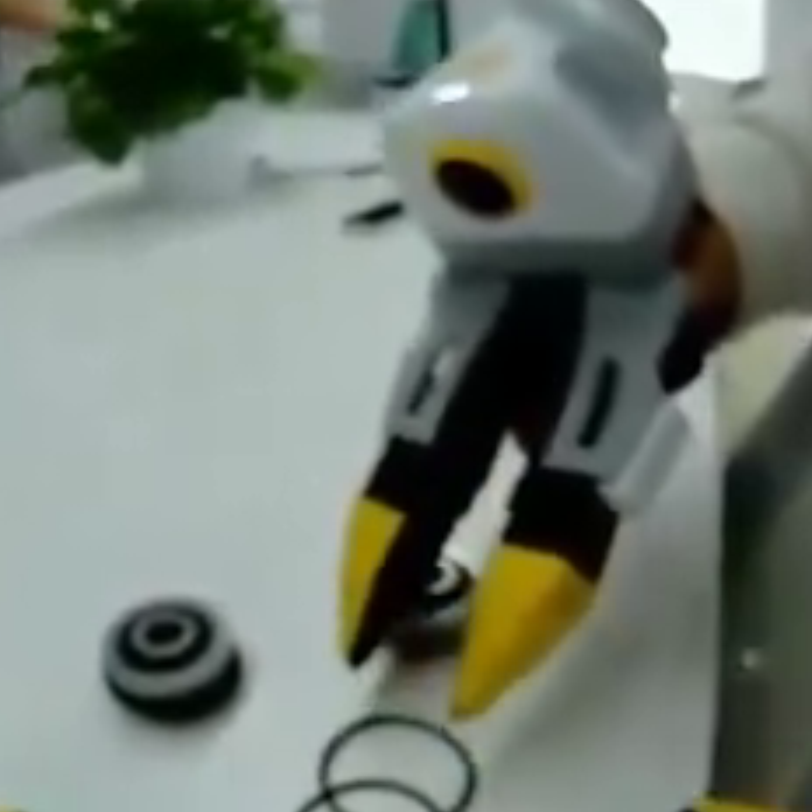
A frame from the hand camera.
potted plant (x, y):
(162, 54)
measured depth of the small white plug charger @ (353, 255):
no small white plug charger in view
